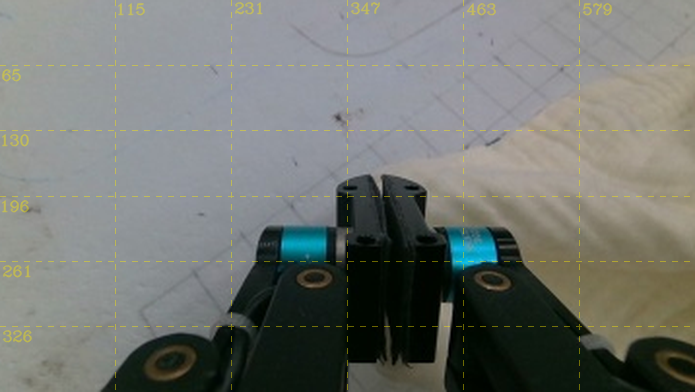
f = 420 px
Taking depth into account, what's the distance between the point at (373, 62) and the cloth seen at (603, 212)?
About 10.7 centimetres.
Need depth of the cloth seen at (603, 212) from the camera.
About 13.3 centimetres.
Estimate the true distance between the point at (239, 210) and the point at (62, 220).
About 6.0 centimetres.
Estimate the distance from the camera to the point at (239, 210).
About 14.9 centimetres.
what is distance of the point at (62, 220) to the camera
About 14.1 centimetres.
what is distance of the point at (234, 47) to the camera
About 18.2 centimetres.
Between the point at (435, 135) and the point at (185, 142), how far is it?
About 9.8 centimetres.
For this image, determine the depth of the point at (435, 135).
About 17.2 centimetres.
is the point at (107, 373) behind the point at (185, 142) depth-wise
Nope.
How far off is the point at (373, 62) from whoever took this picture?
About 18.6 centimetres.
